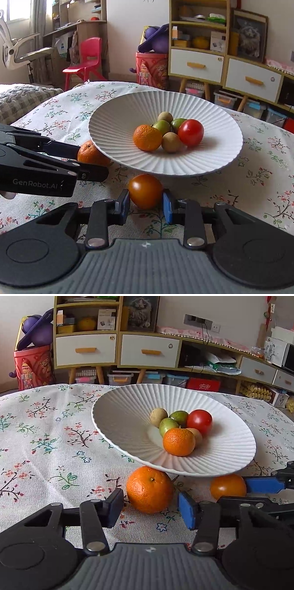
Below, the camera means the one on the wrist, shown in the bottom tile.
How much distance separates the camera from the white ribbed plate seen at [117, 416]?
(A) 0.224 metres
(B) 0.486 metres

(A)

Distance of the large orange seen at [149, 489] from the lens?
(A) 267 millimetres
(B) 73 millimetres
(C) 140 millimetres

(C)

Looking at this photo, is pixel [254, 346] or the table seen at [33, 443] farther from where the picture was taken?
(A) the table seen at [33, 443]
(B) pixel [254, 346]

(B)

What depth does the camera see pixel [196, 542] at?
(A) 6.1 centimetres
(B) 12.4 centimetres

(A)

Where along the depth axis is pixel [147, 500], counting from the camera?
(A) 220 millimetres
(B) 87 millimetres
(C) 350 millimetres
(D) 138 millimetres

(D)

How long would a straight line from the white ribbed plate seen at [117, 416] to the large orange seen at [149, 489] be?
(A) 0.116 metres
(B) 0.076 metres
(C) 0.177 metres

(A)

